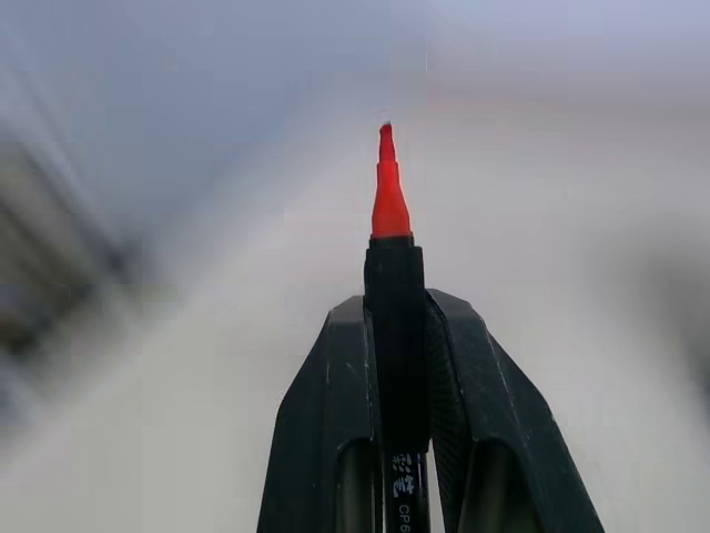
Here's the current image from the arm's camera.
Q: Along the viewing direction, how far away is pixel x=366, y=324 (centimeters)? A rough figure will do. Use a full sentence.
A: The distance between the lens and pixel x=366, y=324 is 8 centimeters.
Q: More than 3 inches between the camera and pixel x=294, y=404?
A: no
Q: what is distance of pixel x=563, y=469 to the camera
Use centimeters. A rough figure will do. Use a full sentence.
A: The camera sees pixel x=563, y=469 at a depth of 6 centimeters.
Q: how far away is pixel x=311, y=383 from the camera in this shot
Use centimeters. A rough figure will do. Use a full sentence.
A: From the viewpoint of this photo, pixel x=311, y=383 is 7 centimeters away.
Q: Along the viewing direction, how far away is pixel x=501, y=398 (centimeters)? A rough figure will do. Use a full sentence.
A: In camera coordinates, pixel x=501, y=398 has a depth of 6 centimeters.
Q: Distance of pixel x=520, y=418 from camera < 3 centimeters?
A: no
